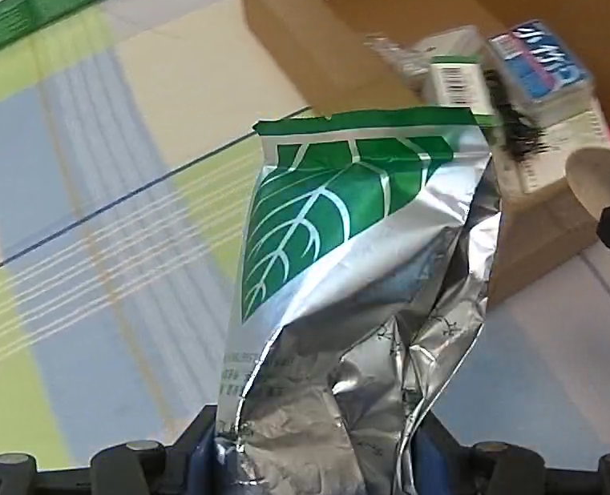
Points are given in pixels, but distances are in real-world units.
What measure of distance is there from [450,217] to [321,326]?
3.6cm

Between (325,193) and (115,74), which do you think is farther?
(115,74)

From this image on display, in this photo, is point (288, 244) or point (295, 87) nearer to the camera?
point (288, 244)

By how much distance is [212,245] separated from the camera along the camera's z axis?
1.365 feet

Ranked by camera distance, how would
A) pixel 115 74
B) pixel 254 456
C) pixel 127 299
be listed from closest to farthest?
1. pixel 254 456
2. pixel 127 299
3. pixel 115 74

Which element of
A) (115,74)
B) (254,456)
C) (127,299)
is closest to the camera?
(254,456)

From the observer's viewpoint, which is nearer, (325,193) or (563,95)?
(325,193)

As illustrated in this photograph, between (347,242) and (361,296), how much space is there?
0.012 meters

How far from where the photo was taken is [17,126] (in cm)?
48.4

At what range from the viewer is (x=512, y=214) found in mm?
278

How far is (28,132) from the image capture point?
480 mm

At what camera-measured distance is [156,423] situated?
0.354 m

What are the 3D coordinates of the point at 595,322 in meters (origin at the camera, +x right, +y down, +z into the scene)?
(0.193, 0.048, 0.365)

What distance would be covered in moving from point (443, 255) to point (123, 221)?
0.347 metres

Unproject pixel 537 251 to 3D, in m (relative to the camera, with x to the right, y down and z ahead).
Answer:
(0.136, 0.001, 0.336)

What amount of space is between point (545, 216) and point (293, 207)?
0.695 ft

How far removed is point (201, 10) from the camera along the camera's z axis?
1.790 feet

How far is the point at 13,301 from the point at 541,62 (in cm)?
41.5

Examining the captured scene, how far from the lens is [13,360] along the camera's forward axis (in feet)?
1.234

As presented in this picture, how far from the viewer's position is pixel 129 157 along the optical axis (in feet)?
1.504

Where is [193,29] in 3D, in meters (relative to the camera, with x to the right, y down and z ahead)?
(-0.105, -0.205, 0.532)

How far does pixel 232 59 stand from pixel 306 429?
0.443 meters

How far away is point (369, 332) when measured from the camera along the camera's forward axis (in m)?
0.122
